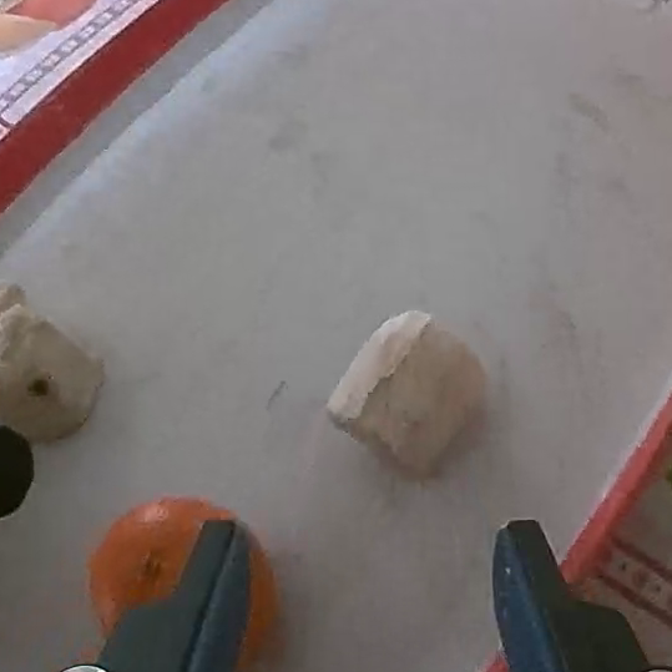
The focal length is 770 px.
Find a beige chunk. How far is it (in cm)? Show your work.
Position in the image: (413, 387)
Edge pixels: (372, 446), (452, 333)
Size in the image = √((452 - 372)² + (446 - 333)²) = 138 px
Actual size ≈ 2.8 cm
Depth = focal length · actual size / size in the image = 770 · 2.8 / 138 = 15.6 cm
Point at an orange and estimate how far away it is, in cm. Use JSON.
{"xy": [135, 567], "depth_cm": 13.4}
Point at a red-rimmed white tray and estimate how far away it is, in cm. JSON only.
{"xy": [537, 117], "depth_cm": 21.0}
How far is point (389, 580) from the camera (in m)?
0.155
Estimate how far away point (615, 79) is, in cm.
21.2
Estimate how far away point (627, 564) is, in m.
0.148
